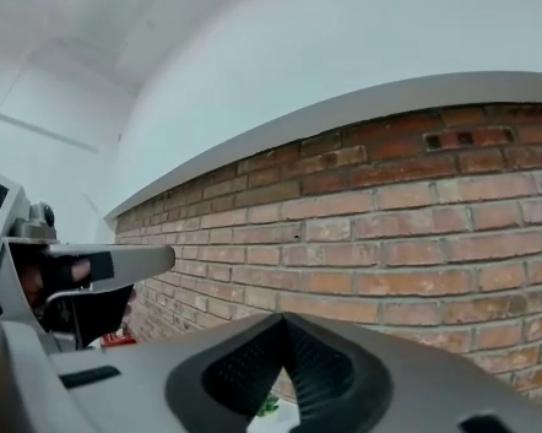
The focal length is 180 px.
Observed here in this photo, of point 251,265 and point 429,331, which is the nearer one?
point 429,331

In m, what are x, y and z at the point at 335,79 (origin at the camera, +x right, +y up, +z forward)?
(0.122, 0.271, 0.303)

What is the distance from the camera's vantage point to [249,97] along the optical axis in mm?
435

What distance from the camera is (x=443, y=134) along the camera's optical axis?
28.3cm

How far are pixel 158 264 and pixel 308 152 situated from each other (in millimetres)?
433

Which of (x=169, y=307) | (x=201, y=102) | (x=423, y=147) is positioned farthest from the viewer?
(x=169, y=307)

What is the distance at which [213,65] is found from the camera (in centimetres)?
63.4

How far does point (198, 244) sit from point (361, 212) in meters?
0.56

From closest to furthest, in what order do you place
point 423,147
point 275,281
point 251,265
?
point 423,147, point 275,281, point 251,265

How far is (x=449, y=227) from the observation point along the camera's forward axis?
257 millimetres

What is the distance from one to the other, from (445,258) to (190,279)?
2.498 ft

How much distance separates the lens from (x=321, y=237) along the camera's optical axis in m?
0.40

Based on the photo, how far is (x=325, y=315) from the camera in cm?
35.9

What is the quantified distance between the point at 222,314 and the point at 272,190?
0.41m

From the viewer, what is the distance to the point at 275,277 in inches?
17.74

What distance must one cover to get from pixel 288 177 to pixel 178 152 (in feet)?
1.33

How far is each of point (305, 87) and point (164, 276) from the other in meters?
0.90

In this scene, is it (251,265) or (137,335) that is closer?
(251,265)

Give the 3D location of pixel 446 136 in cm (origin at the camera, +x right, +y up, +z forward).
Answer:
(36.7, 17.4, 27.8)

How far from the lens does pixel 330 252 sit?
0.39 meters

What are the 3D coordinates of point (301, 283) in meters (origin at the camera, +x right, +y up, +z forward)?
(0.069, -0.157, 0.408)

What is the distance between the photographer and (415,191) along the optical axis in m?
0.31

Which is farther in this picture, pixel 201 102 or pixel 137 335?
pixel 137 335
